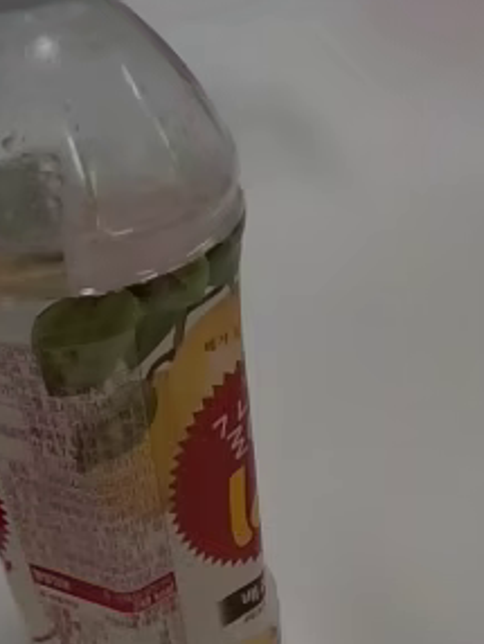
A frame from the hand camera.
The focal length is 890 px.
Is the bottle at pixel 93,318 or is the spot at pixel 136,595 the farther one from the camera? The spot at pixel 136,595.
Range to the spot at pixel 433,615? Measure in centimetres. 24.6 centimetres.
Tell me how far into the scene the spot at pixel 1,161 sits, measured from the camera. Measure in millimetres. 136 millimetres.
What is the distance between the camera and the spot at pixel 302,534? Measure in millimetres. 273 millimetres.
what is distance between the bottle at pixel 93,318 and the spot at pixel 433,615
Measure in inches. 6.0 inches.
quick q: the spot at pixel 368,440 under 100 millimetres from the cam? No.
